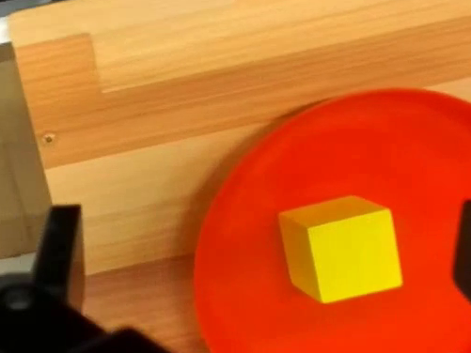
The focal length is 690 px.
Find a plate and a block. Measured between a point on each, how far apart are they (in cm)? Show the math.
Plate: at (400, 143), depth ≈ 35.9 cm
Block: at (343, 248), depth ≈ 34.3 cm
Difference across the image ≈ 6.3 cm
Depth difference = 35.9 - 34.3 = 1.6 cm
Distance = sqrt(difference across the image^2 + depth difference^2) = sqrt(6.3^2 + 1.6^2) = 6.5 cm
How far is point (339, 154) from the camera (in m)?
0.36
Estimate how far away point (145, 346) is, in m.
0.09
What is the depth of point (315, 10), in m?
0.34
